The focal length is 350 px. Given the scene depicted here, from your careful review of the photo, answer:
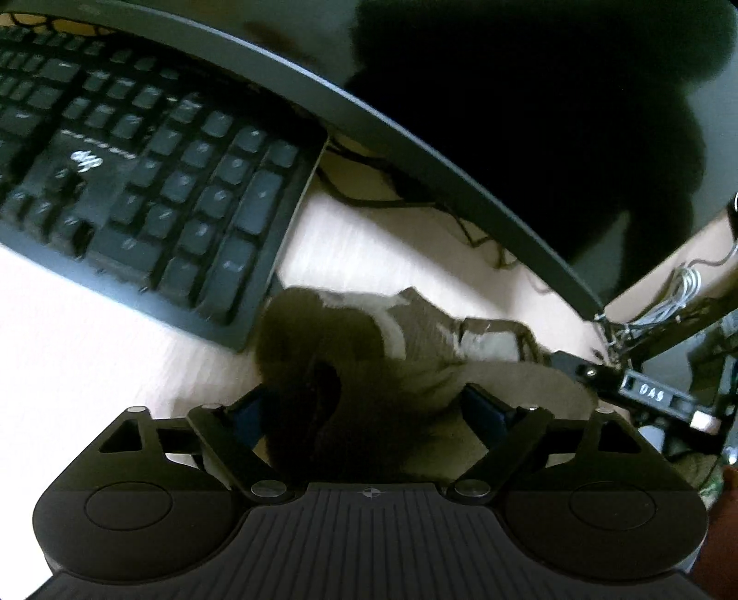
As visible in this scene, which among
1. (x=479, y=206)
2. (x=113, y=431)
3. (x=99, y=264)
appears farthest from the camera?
(x=479, y=206)

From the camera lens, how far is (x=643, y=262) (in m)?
0.172

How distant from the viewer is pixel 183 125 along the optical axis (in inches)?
5.39

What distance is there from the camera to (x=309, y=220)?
8.93 inches

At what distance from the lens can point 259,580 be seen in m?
0.039

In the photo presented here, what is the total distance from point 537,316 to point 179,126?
37.2cm

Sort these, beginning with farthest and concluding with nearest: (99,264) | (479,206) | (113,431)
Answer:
(479,206) → (99,264) → (113,431)

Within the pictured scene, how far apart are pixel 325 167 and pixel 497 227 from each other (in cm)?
15.1

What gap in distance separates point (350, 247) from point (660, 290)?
0.531 meters

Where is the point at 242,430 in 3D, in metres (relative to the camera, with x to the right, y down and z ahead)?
(-0.045, 0.039, 0.109)

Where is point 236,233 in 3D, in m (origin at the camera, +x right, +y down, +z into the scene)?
(-0.062, -0.037, 0.146)

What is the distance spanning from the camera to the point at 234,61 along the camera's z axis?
0.120 m

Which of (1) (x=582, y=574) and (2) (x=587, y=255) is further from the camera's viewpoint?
(2) (x=587, y=255)

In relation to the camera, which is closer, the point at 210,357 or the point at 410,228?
the point at 210,357

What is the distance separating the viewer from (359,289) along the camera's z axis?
0.223m

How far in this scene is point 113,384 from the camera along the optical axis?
0.114 meters

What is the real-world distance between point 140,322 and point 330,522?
131mm

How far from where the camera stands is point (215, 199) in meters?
0.143

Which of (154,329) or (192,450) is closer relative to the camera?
(192,450)

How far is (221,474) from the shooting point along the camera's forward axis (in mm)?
73

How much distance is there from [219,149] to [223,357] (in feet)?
0.335

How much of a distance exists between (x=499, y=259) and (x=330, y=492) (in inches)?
13.82

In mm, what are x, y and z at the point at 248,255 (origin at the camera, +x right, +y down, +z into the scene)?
(-57, -27, 148)
